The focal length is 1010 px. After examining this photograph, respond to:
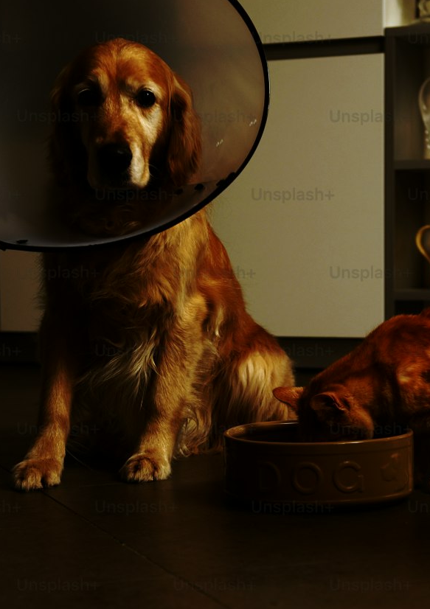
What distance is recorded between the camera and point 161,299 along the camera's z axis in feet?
6.59

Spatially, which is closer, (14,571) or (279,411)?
(14,571)

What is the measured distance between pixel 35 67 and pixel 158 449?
0.77 metres

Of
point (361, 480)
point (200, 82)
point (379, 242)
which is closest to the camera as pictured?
point (361, 480)

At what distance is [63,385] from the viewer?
2055 mm

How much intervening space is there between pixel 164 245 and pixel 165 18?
421 millimetres

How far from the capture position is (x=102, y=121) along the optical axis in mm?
1895

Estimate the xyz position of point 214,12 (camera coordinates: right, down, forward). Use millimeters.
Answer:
(0, -520, 1852)

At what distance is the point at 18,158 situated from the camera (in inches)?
78.8

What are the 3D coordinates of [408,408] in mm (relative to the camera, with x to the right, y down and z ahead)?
(332, 179, 1717)

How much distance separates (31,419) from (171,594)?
1624mm

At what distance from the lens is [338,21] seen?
377 centimetres

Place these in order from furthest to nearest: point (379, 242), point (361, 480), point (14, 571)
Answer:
1. point (379, 242)
2. point (361, 480)
3. point (14, 571)

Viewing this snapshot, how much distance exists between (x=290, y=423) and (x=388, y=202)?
2.02 meters

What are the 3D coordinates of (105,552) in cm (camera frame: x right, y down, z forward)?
(-16, 36, 147)

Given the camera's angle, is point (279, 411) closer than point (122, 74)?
No

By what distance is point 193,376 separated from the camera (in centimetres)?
208

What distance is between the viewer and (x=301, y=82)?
380cm

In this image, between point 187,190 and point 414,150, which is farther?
point 414,150

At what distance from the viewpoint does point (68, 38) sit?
6.48 ft

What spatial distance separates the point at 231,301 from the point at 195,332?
165mm

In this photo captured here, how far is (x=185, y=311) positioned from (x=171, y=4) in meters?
0.58

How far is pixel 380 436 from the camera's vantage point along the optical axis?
5.75 feet
